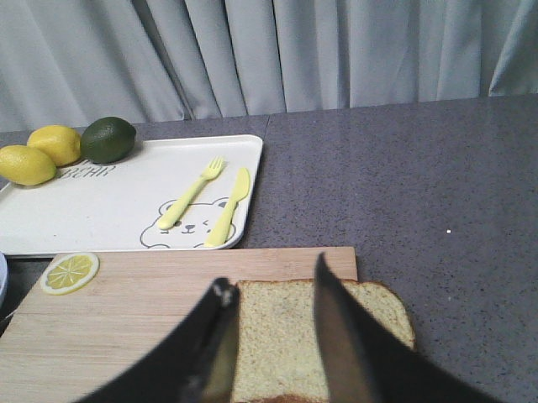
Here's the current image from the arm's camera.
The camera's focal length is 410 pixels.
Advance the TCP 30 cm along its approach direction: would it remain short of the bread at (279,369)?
No.

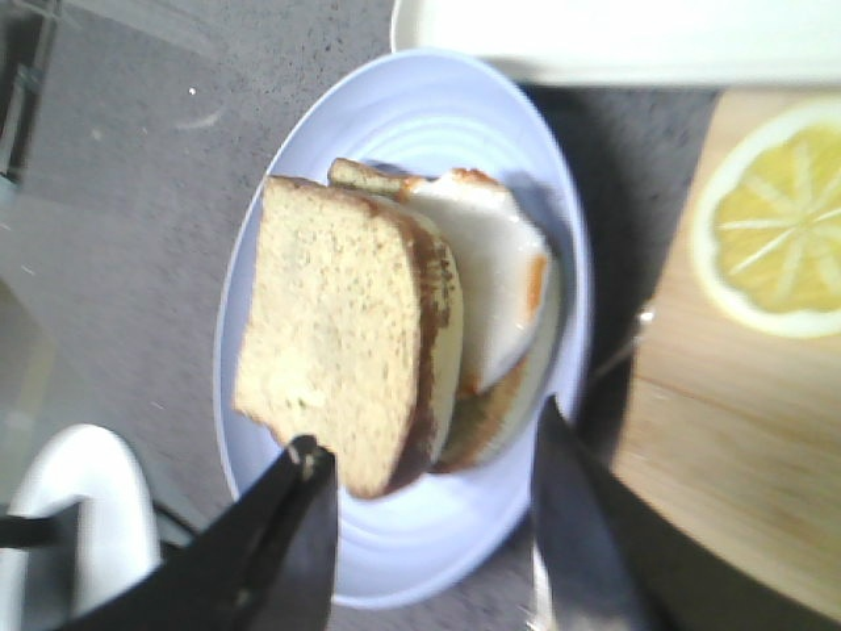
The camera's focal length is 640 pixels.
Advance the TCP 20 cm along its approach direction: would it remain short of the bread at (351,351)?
No.

